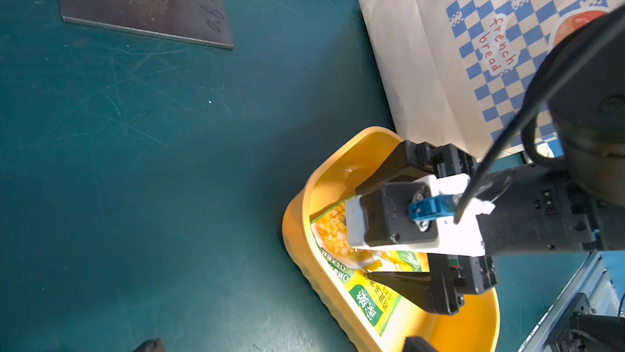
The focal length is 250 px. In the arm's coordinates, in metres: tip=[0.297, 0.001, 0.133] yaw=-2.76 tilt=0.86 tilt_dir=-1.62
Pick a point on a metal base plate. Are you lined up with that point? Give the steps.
Metal base plate: pixel (182, 13)
Spot straight below the gripper: (221, 301)
Gap right in the image: about -0.056 m
Gap up in the image: about 0.245 m
Image right, in the arm's axes = (cos(yaw), sin(yaw)) = (cos(-2.76), sin(-2.76)) = (-0.928, -0.372)
Image up, in the arm's axes = (-sin(yaw), cos(yaw)) = (0.372, -0.928)
Move = gap right * image right + gap up * image up = -0.056 * (-0.928, -0.372) + 0.245 * (0.372, -0.928) = (0.143, -0.207) m
Goal = tip + move = (0.297, 0.001) + (0.143, -0.207) = (0.440, -0.206) m
Distance to move = sqrt(0.143^2 + (-0.207)^2) = 0.252 m
Lined up (within 0.02 m)? 0.252 >= 0.02, so no
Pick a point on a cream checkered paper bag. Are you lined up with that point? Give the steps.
Cream checkered paper bag: pixel (467, 22)
Spot straight below the gripper: (221, 301)
Gap right in the image: about 0.230 m
Gap up in the image: about 0.269 m
Image right, in the arm's axes = (cos(yaw), sin(yaw)) = (cos(-2.76), sin(-2.76)) = (-0.928, -0.372)
Image up, in the arm's axes = (-sin(yaw), cos(yaw)) = (0.372, -0.928)
Move = gap right * image right + gap up * image up = 0.230 * (-0.928, -0.372) + 0.269 * (0.372, -0.928) = (-0.113, -0.335) m
Goal = tip + move = (0.297, 0.001) + (-0.113, -0.335) = (0.184, -0.334) m
Distance to move = sqrt((-0.113)^2 + (-0.335)^2) = 0.354 m
Lined up (within 0.02 m)? 0.354 >= 0.02, so no
